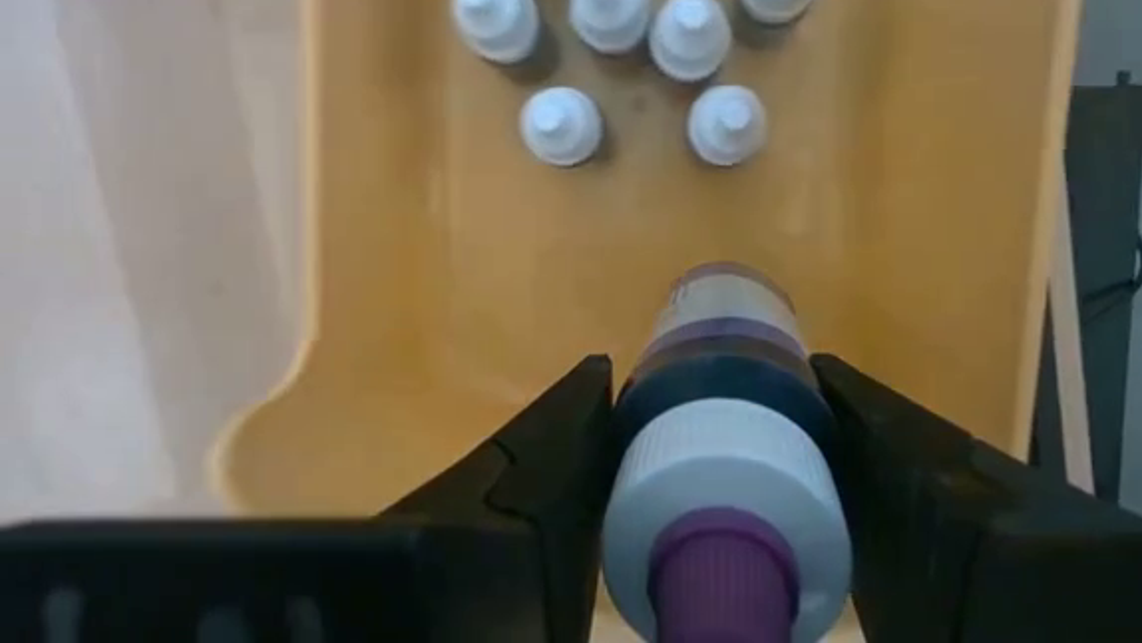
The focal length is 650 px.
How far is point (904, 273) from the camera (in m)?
0.15
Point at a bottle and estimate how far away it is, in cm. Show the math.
Pixel: (506, 34)
Opposite edges: (469, 47), (535, 11)
Apparent span = √((535 - 469)² + (47 - 11)²) = 75 px
Actual span ≈ 1.7 cm
Distance = focal length × actual span / apparent span = 650 × 1.7 / 75 = 14.7 cm
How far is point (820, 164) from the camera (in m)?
0.17
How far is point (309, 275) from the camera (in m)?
0.14
